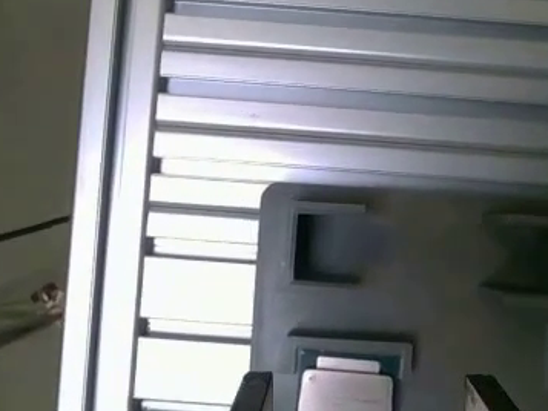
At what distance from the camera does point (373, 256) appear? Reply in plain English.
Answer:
Close to 28.8 cm.
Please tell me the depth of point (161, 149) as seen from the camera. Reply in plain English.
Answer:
Estimated at 30.3 cm.
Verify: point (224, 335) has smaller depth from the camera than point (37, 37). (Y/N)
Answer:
Y.
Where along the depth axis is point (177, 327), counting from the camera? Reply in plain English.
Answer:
30.2 cm from the camera.
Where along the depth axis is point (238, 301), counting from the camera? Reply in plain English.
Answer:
The depth is 29.9 cm.
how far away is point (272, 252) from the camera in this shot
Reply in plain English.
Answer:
Point (272, 252) sits about 29.1 cm away.
